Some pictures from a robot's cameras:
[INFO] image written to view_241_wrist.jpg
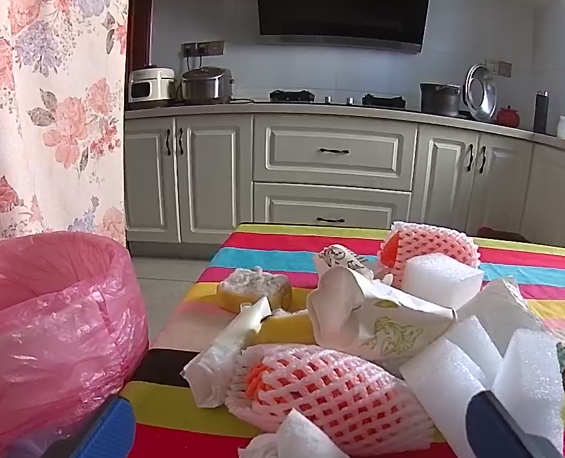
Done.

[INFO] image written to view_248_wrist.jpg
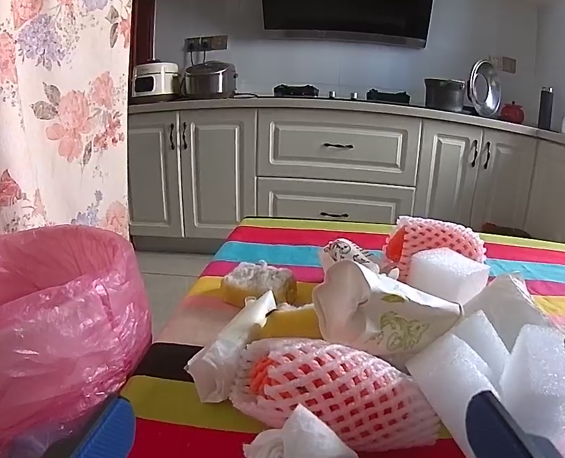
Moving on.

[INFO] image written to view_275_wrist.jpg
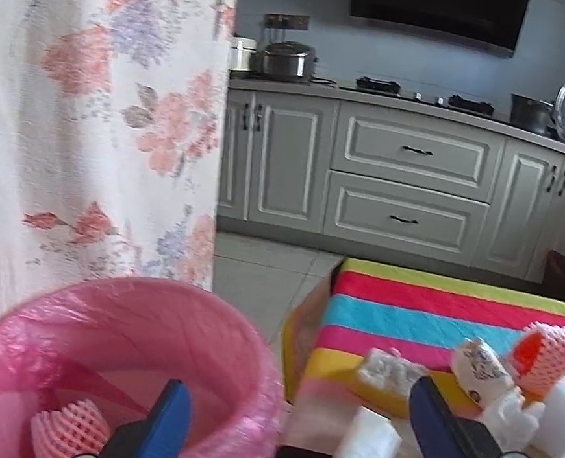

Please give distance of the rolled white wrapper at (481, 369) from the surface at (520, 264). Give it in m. 1.66 meters.
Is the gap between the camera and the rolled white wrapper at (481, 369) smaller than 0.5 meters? Yes.
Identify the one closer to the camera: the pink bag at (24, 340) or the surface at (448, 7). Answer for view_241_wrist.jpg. The pink bag at (24, 340).
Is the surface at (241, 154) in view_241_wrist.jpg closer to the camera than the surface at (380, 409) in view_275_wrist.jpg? No.
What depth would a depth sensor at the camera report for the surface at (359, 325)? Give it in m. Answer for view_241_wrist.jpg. 0.22 meters.
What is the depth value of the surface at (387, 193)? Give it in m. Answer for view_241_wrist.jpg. 1.81 meters.
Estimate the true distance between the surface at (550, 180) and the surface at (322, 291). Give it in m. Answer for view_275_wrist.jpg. 1.44 meters.
